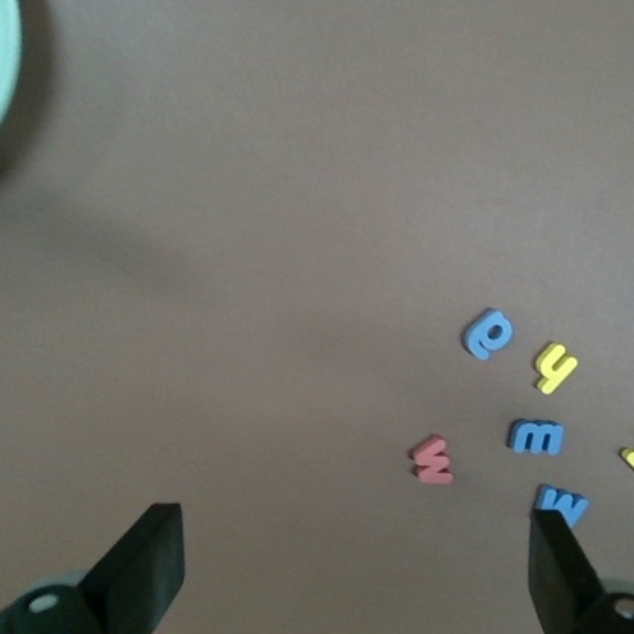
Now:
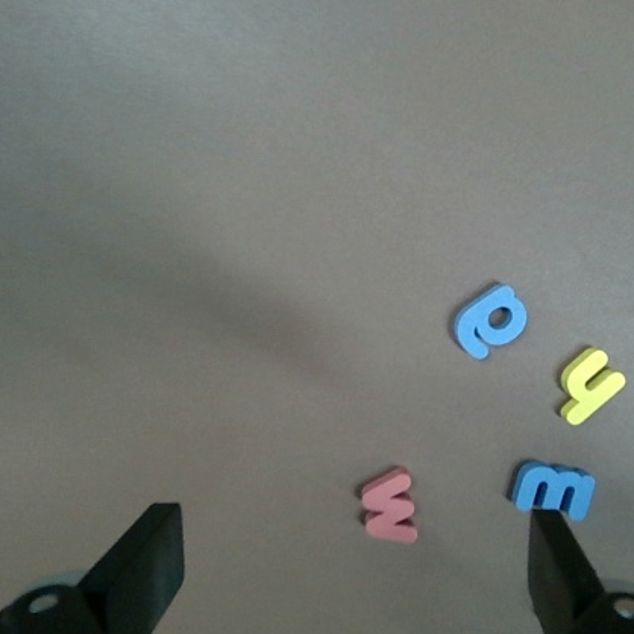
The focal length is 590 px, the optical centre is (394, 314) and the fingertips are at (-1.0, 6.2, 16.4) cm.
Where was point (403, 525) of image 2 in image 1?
[443, 472]
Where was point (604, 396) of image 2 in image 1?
[564, 373]
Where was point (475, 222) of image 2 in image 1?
[473, 271]
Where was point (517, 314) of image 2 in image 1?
[506, 329]
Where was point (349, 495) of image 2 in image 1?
[404, 456]
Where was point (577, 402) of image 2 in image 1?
[547, 379]
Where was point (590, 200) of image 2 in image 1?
[546, 249]
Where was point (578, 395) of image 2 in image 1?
[548, 374]
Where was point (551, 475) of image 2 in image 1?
[534, 428]
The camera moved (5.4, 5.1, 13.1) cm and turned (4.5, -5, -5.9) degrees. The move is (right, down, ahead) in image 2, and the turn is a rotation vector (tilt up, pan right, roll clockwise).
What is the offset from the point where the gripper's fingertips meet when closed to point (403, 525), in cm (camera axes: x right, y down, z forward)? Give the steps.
Same point in image 1: (443, 472)
Lens distortion: small
Corrected for the turn = (443, 472) rotated by (-4.5, 5, 5.9) degrees = (478, 532)
Shift in x = 478 - 403 = 75 px
Pixels from centre = 478 - 394 = 84 px
Depth = (focal length * move right - pixels from centre * move ahead) / shift = (590 * 5.4 - 84 * 13.1) / 75 = (3186 - 1100.4) / 75 = 2085.6 / 75 = 27.8 cm
Right of the camera = (x - centre x) * depth / focal length = (403 - 394) * 27.8 / 590 = 0.4 cm
Down from the camera = (y - centre y) * depth / focal length = (525 - 314) * 27.8 / 590 = 9.9 cm
Offset = (right, down, depth) - fingertips = (0.4, 9.9, 27.8) - (-1.0, 6.2, 16.4) = (1.4, 3.7, 11.4) cm
Between the fingers? no
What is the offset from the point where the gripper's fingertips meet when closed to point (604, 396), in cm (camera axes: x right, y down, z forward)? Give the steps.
Same point in image 1: (564, 373)
Lens distortion: small
Corrected for the turn = (564, 373) rotated by (-4.5, 5, 5.9) degrees = (614, 443)
Shift in y = 443 - 396 = 47 px
Pixels from centre = 443 - 314 = 129 px
Depth = (focal length * move down - pixels from centre * move ahead) / shift = (590 * 5.1 - 129 * 13.1) / 47 = (3009 - 1689.9) / 47 = 1319.1 / 47 = 28.1 cm
Right of the camera = (x - centre x) * depth / focal length = (604 - 394) * 28.1 / 590 = 10.0 cm
Down from the camera = (y - centre y) * depth / focal length = (396 - 314) * 28.1 / 590 = 3.9 cm
Offset = (right, down, depth) - fingertips = (10.0, 3.9, 28.1) - (-1.0, 6.2, 16.4) = (11.0, -2.3, 11.7) cm
Between the fingers? no
